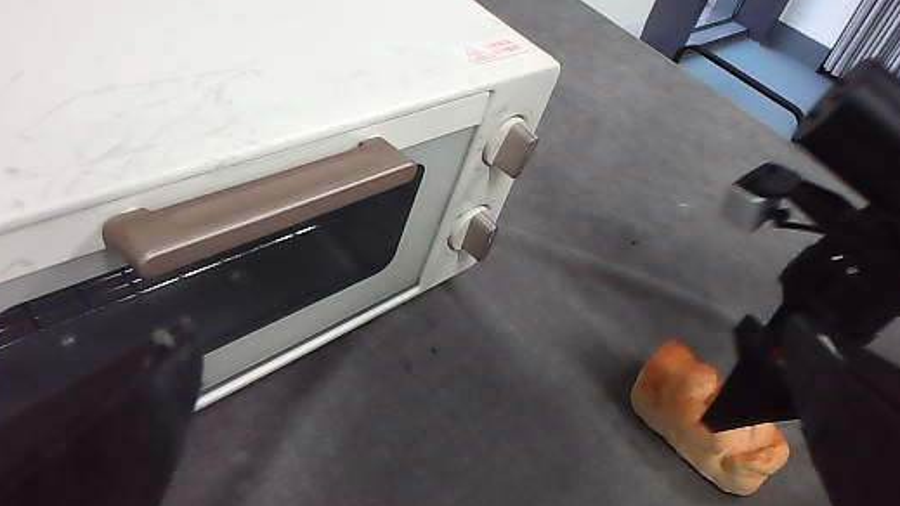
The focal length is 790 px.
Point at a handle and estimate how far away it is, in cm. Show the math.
Position in the image: (257, 210)
Opposite edges: (111, 254), (411, 163)
Size in the image = sqrt((411 - 111)^2 + (254 - 163)^2) = 313 px
Actual size ≈ 13.2 cm
Depth = focal length * actual size / size in the image = 790 * 13.2 / 313 = 33.3 cm
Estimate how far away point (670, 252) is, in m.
0.721
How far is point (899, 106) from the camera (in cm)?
39.7
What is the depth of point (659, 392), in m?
0.533
